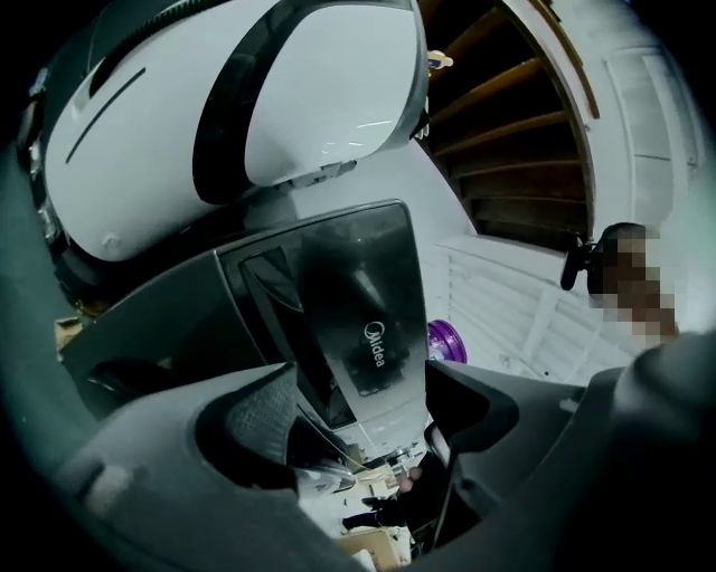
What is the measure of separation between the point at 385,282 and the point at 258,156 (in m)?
0.304

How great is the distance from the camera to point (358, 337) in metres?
0.124

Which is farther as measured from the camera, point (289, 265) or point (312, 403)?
point (312, 403)

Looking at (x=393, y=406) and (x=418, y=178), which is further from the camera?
(x=418, y=178)

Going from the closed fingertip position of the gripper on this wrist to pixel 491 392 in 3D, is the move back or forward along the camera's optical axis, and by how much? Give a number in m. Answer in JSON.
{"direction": "back", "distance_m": 0.069}

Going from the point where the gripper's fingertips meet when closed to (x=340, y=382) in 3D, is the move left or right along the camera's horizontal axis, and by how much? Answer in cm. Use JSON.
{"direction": "left", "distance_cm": 2.5}

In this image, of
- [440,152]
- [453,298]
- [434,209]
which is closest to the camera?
[440,152]

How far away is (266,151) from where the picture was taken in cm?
22.0

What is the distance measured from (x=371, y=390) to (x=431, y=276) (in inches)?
134.74

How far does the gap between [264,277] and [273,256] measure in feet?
0.050

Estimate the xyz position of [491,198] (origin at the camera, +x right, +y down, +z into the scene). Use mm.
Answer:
(1218, -773, 1241)

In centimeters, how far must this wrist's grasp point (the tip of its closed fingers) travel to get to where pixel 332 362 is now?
3.4

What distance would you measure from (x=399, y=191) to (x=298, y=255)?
63.84 inches

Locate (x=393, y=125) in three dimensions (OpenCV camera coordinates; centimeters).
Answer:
(6.4, -30.5, 25.7)

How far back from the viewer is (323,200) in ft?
4.412

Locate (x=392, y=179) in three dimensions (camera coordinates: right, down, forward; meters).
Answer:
(0.286, -0.922, 1.374)

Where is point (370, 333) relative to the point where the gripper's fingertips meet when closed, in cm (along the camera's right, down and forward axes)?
(0.0, -1.3, 1.6)

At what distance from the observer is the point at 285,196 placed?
4.136 ft

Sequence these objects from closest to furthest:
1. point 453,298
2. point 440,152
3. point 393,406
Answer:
point 393,406 < point 440,152 < point 453,298

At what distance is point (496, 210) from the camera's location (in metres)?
1.330

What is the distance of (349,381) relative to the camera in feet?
0.431

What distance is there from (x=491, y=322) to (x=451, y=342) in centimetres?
235.7

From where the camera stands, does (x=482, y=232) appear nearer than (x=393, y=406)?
No

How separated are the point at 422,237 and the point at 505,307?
1.414 m

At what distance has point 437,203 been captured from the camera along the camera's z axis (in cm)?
157.1

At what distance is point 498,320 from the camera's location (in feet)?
6.139

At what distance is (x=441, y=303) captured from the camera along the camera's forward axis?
317.9 cm
